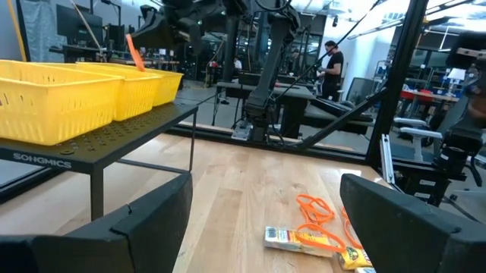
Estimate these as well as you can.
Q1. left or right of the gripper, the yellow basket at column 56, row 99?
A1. Left.

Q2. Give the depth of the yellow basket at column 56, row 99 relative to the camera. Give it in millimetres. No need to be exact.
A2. The depth is 199 mm.

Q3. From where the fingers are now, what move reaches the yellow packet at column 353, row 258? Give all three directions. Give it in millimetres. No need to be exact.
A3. The move is 135 mm to the right, 208 mm down and 157 mm forward.

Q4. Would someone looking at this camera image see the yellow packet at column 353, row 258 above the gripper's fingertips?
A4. No.

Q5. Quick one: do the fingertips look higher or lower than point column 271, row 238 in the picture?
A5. In the picture, the fingertips appear higher than point column 271, row 238.

